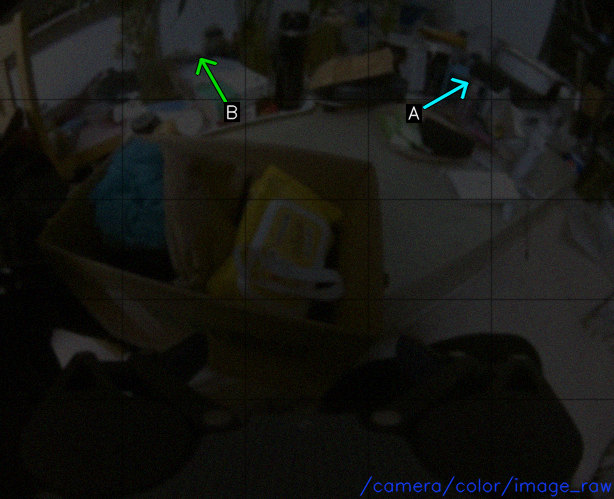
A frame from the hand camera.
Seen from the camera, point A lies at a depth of 591 millimeters.
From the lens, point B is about 795 millimeters away.
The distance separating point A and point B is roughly 882 millimeters.
